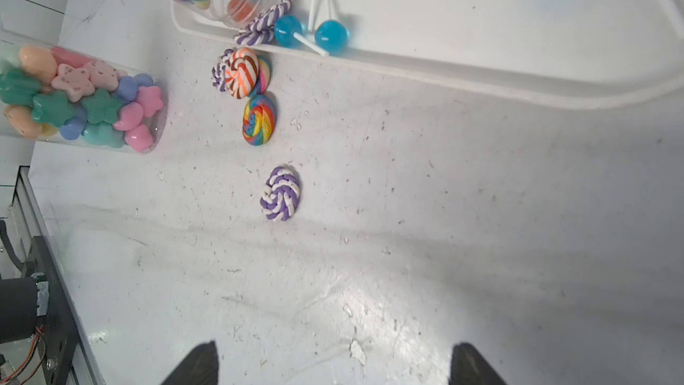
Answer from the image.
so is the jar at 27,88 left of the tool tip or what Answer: Yep.
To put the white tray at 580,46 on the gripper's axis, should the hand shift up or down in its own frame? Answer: Up.
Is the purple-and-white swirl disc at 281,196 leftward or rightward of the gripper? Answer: Left.
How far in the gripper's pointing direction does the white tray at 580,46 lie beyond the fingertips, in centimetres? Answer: ~4.9 centimetres.
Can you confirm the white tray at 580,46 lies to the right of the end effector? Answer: Yep.
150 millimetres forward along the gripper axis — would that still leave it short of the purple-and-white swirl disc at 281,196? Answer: Nope.
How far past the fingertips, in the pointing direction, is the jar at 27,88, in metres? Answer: ~0.155 metres.
